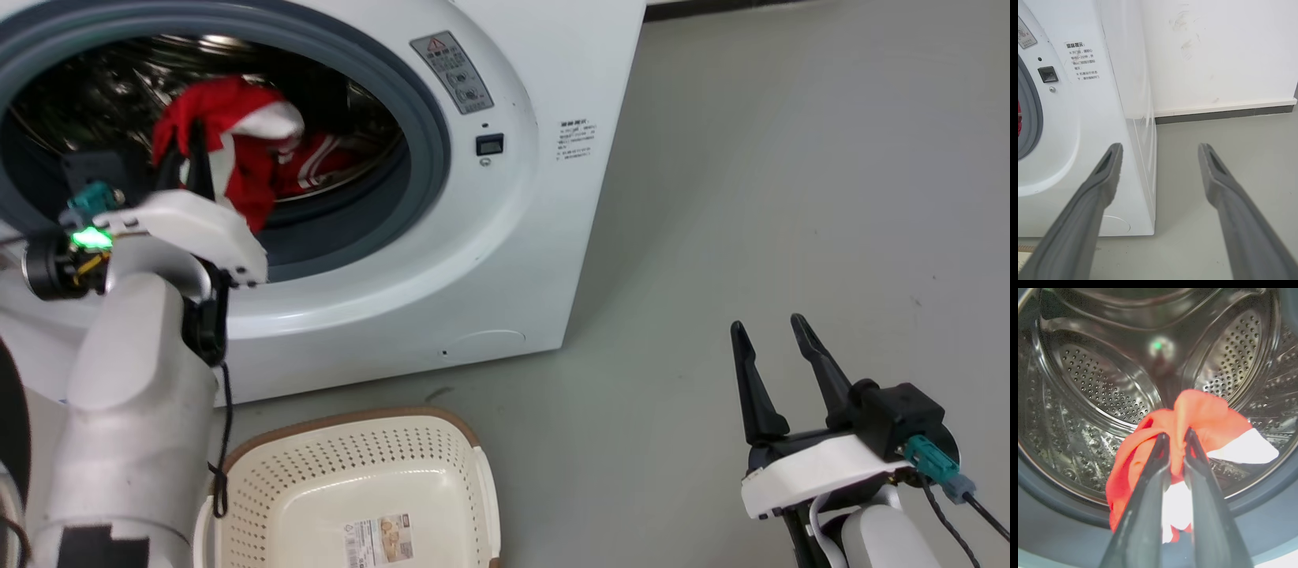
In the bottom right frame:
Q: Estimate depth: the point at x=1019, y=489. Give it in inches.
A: 7.5 in
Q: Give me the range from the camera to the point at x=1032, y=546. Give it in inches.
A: 7.4 in
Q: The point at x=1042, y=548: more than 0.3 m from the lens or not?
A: no
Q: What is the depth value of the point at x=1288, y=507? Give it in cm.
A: 21.4 cm
